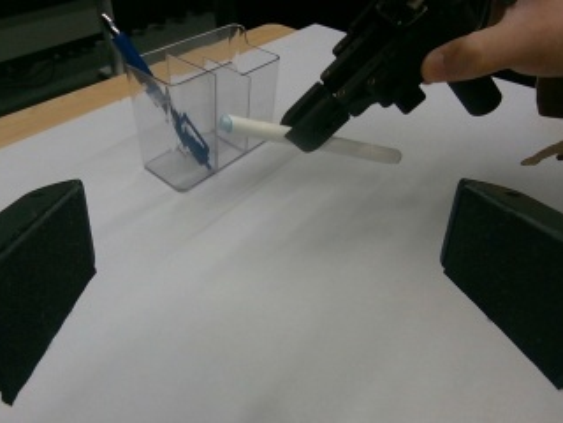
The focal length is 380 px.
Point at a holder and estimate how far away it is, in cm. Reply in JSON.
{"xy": [212, 80], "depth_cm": 29.3}
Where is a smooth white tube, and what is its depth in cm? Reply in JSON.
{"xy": [268, 131], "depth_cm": 26.9}
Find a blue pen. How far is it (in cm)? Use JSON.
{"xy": [192, 141], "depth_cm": 31.5}
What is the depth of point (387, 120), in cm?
43.6
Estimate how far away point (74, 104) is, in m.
0.49
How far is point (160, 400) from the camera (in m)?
0.21
